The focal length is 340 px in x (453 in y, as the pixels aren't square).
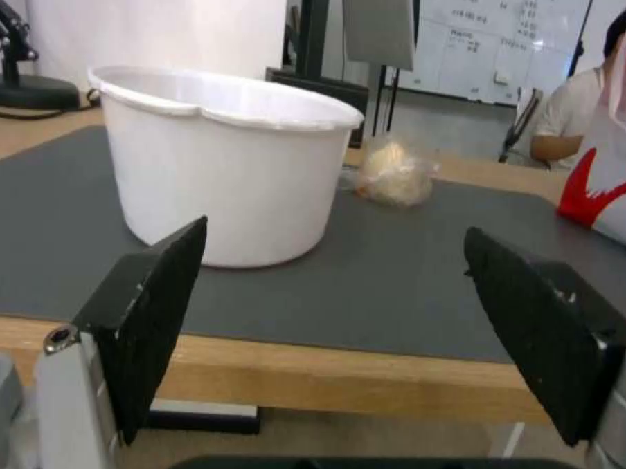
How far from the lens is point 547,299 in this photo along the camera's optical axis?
3.53 inches

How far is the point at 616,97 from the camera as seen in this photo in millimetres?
433

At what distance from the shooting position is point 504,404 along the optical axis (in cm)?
21.9

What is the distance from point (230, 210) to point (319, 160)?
7.3 centimetres

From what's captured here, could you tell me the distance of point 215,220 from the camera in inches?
9.74

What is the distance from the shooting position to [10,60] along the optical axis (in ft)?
1.89

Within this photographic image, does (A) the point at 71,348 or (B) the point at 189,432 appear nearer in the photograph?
(A) the point at 71,348

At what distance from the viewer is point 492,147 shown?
3.28 metres

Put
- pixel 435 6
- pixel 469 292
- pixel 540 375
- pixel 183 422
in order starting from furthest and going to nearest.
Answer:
pixel 435 6
pixel 183 422
pixel 469 292
pixel 540 375

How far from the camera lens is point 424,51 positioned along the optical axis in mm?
2835

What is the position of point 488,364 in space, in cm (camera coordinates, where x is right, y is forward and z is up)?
(11.8, 22.6, -6.5)

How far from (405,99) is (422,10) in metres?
0.55

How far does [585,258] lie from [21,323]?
1.798ft

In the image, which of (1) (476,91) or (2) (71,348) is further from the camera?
(1) (476,91)

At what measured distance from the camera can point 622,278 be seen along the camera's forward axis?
1.233 ft

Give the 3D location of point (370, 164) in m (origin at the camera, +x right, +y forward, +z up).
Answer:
(0.076, 0.442, 0.068)

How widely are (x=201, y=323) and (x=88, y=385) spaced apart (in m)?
0.15

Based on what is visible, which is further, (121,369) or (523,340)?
(523,340)

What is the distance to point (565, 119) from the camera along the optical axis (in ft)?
6.16

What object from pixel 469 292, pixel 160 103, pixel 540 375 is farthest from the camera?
pixel 469 292

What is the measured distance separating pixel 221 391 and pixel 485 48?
131.98 inches

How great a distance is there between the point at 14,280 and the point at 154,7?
662 millimetres

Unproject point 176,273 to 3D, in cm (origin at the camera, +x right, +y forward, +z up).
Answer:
(-4.3, 10.6, -0.9)
